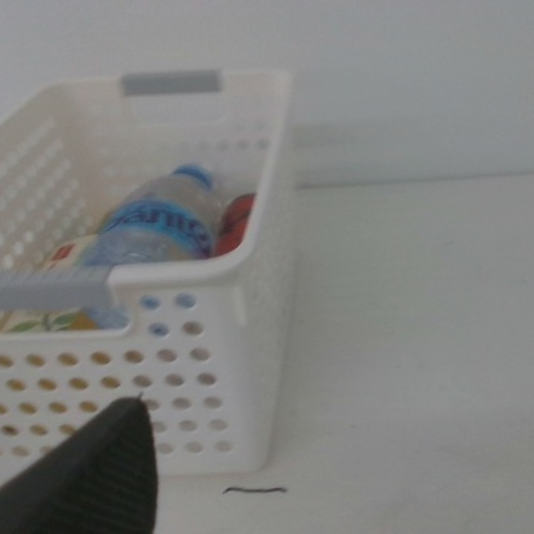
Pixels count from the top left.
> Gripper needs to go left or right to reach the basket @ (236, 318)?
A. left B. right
A.
